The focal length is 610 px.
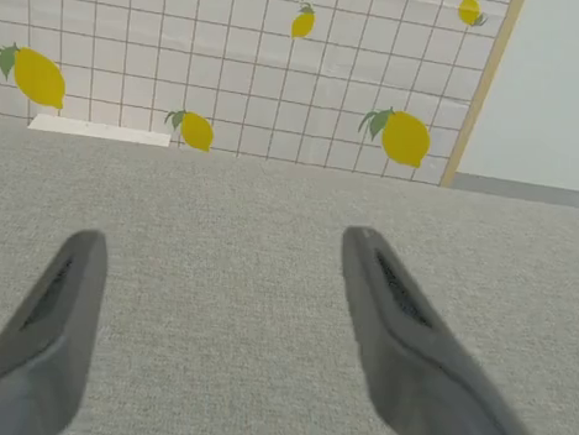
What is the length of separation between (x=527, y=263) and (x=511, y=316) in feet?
0.227

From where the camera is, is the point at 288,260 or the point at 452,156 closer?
the point at 288,260

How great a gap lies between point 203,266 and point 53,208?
10.1 centimetres

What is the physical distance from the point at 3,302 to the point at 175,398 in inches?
3.82

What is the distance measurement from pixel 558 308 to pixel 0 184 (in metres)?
0.341

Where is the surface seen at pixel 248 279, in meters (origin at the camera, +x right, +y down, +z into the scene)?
(-0.023, 0.033, 0.327)

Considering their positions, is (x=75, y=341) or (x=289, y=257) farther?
(x=289, y=257)

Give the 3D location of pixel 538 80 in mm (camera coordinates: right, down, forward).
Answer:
(450, -251, 1171)

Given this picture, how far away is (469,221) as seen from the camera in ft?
1.457

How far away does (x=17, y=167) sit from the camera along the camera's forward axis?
379 millimetres

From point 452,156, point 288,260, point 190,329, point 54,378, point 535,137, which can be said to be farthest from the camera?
point 535,137

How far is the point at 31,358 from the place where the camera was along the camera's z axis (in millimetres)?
80

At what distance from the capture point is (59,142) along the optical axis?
16.65 inches

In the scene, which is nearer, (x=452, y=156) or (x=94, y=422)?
(x=94, y=422)

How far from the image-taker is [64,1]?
0.849 metres

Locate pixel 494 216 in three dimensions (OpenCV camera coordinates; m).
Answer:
(0.146, -0.001, 0.462)

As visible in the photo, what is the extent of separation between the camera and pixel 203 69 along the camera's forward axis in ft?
3.041

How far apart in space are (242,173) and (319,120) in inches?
22.42

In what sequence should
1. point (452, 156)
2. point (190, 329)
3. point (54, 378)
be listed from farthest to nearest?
point (452, 156) → point (190, 329) → point (54, 378)

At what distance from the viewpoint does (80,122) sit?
3.091 feet

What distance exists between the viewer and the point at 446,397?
0.280 feet

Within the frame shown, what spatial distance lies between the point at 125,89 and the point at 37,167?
57.9cm

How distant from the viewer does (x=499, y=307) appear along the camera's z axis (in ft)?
1.172
